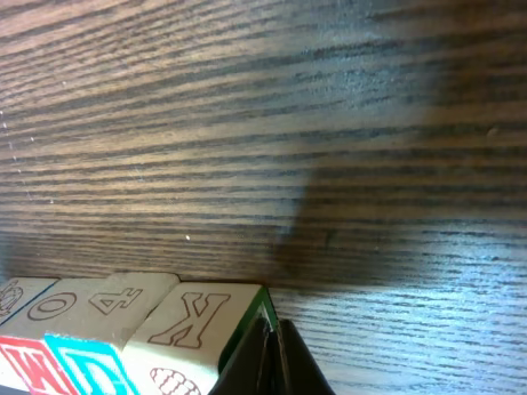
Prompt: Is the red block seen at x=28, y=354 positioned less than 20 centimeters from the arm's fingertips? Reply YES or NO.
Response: YES

